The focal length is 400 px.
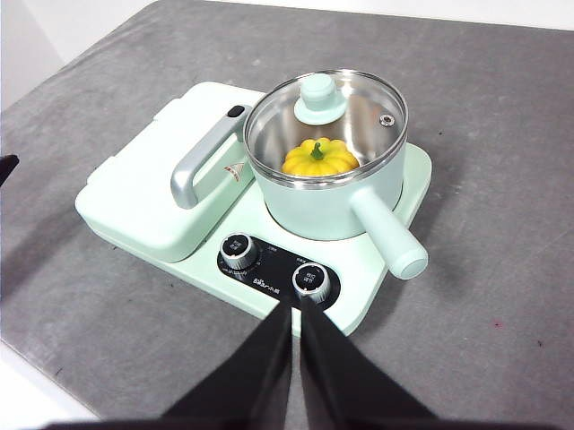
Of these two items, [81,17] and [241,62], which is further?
[81,17]

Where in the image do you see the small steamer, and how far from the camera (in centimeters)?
(331, 202), 35.6 centimeters

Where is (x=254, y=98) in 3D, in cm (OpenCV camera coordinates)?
(-5.1, -14.7, 51.6)

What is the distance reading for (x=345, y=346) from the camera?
9.0cm

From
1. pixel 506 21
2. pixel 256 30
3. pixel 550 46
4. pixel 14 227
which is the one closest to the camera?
pixel 14 227

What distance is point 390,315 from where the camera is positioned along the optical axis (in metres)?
0.405

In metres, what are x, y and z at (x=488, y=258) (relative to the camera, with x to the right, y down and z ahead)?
(0.202, 0.047, 0.424)

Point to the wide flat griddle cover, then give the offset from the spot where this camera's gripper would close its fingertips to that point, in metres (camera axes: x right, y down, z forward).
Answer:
(148, 193), offset (-0.160, -0.052, 0.319)

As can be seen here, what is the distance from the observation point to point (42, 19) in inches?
53.16

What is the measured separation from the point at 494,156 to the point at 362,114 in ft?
0.739

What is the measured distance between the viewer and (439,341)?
0.381 metres

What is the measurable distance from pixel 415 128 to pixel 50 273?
517mm

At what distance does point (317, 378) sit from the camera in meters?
0.089

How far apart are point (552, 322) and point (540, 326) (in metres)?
0.012

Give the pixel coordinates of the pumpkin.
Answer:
(319, 159)

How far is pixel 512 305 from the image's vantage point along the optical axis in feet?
1.280

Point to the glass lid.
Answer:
(326, 124)

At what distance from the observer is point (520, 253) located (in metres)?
0.421

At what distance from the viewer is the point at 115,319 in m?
0.458

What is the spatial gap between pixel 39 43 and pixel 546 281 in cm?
166.2
